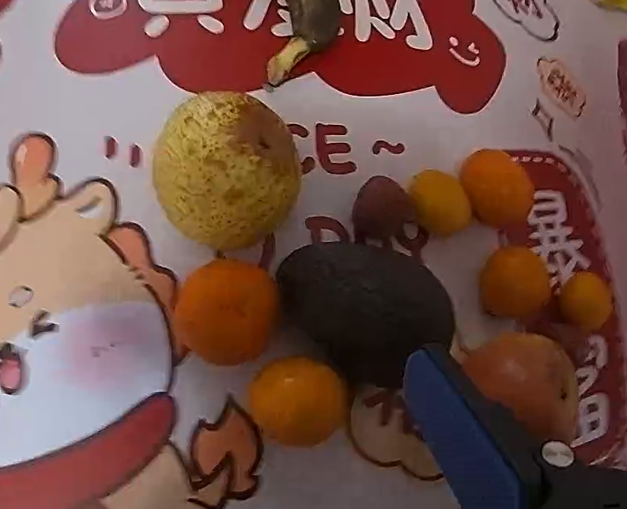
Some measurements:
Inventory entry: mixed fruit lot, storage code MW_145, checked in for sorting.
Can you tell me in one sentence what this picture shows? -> An assortment of fruit, including a speckled yellow pear-like fruit, a dark avocado-like fruit and several orange citrus-like ones, lies on a cartoon-printed surface with part of a blue and black gripper in view.
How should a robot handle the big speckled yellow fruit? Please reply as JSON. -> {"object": "speckled yellow fruit", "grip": "gentle, around the sides", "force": "light", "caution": "avoid squeezing or dropping it, as it may bruise"}
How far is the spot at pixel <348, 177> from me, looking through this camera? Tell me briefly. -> I'd say 26.4 centimeters.
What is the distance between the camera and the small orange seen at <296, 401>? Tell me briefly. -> Roughly 18.7 centimeters from the viewpoint.
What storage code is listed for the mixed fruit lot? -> MW_145
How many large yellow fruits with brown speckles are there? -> One.
